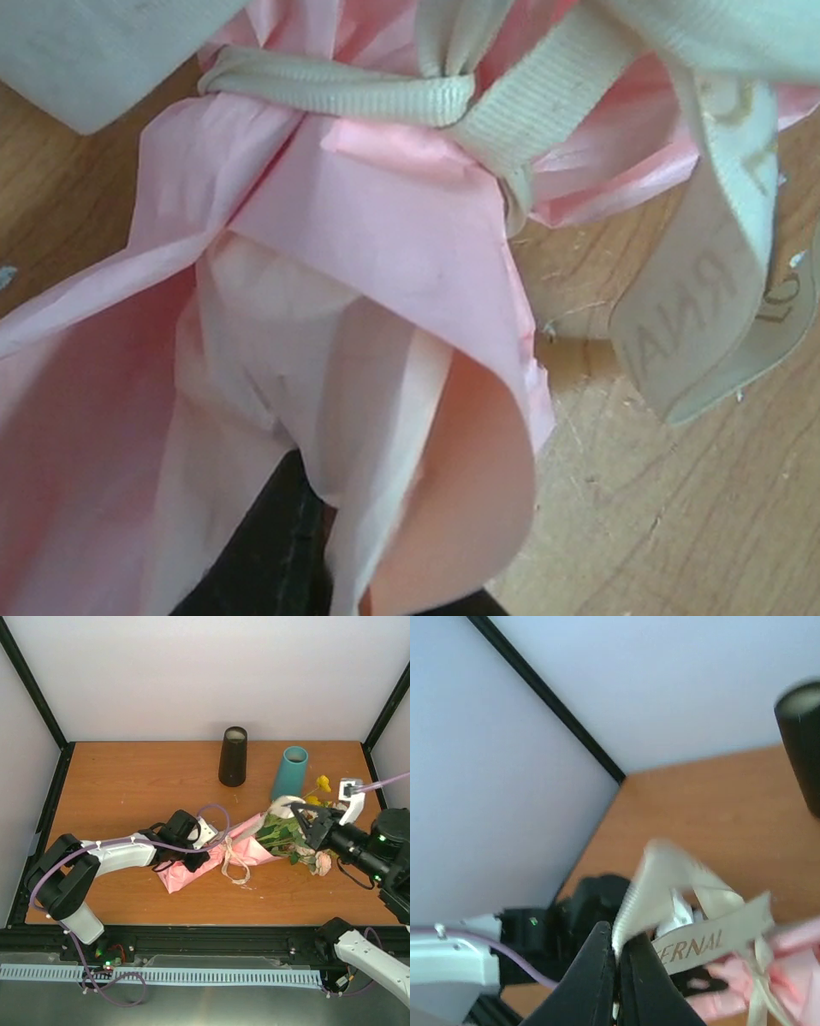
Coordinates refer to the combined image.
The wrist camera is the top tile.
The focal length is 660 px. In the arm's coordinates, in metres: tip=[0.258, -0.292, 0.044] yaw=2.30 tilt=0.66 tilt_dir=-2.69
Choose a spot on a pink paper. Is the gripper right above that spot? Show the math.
Pink paper: at (354, 215)
Going straight down, the gripper lands at: (301, 462)
Error right in the picture ≈ -0.005 m, ignoring height (the point only appears right of the landing spot because of the viewpoint)
Error up in the picture ≈ 0.033 m
Picture right, in the arm's axes = (cos(yaw), sin(yaw)) = (cos(2.30), sin(2.30)) = (-0.666, 0.746)
Picture up, in the arm's axes = (-sin(yaw), cos(yaw)) = (-0.746, -0.666)
Move = error right * picture right + error up * picture up = -0.005 * (-0.666, 0.746) + 0.033 * (-0.746, -0.666) = (-0.021, -0.026) m
Target = tip + move = (0.258, -0.292) + (-0.021, -0.026) = (0.237, -0.318) m
Length of the move = sqrt((-0.021)^2 + (-0.026)^2) = 0.033 m
Lined up (within 0.02 m)? 0.033 >= 0.02, so no
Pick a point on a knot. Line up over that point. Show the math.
Knot: at (354, 95)
Going straight down, the gripper lands at: (301, 462)
Error right in the picture ≈ -0.005 m, ignoring height (the point only appears right of the landing spot because of the viewpoint)
Error up in the picture ≈ 0.047 m
Picture right, in the arm's axes = (cos(yaw), sin(yaw)) = (cos(2.30), sin(2.30)) = (-0.666, 0.746)
Picture up, in the arm's axes = (-sin(yaw), cos(yaw)) = (-0.746, -0.666)
Move = error right * picture right + error up * picture up = -0.005 * (-0.666, 0.746) + 0.047 * (-0.746, -0.666) = (-0.032, -0.035) m
Target = tip + move = (0.258, -0.292) + (-0.032, -0.035) = (0.226, -0.327) m
Length of the move = sqrt((-0.032)^2 + (-0.035)^2) = 0.047 m
Lined up before moving (within 0.02 m)? 0.047 >= 0.02, so no
